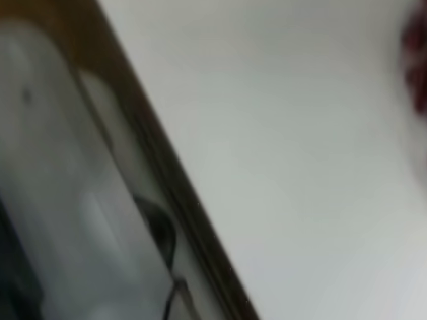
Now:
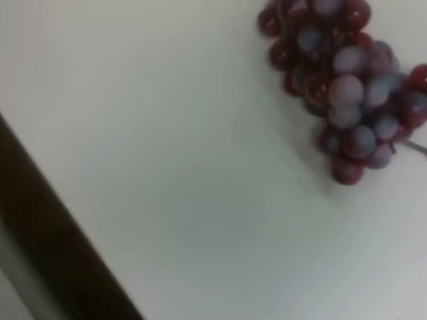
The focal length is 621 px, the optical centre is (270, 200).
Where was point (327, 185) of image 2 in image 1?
out of view
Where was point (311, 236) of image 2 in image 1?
[411, 256]
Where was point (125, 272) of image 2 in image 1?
[238, 255]
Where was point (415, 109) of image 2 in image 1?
out of view
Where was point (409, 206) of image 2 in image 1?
out of view
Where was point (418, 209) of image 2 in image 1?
out of view
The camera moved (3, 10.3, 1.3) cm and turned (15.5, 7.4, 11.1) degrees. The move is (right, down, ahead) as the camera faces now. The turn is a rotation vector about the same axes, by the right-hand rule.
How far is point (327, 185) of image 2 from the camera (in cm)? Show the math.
In image 1: out of view, so can't triangulate
Depth ≈ 36.7 cm
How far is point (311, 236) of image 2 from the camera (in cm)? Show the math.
In image 1: (411, 256)
Lens distortion: small
Without the rotation = (411, 256) rotated by (-15.5, -7.4, -11.1) degrees = (359, 408)
Parallax in y = 408 - 236 = 172 px
Pixels from centre = 408 - 200 = 208 px
Depth = (focal length · move down - pixels from centre · move ahead) / parallax = (621 · 10.3 - 208 · 1.3) / 172 = (6396.3 - 270.4) / 172 = 6125.9 / 172 = 35.6 cm
